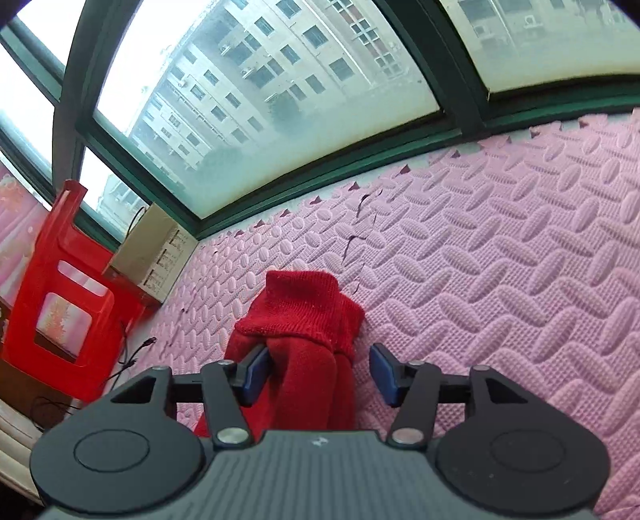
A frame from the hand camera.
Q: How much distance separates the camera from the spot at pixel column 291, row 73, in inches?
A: Around 11.9 in
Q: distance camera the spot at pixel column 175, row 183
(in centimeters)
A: Around 56.4 cm
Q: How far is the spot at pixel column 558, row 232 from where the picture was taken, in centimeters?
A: Around 13.2 cm
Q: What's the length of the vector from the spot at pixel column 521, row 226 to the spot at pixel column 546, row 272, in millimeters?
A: Around 40 mm
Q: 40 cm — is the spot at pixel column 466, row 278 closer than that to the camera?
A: Yes
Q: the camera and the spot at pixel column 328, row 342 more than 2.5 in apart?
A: Yes
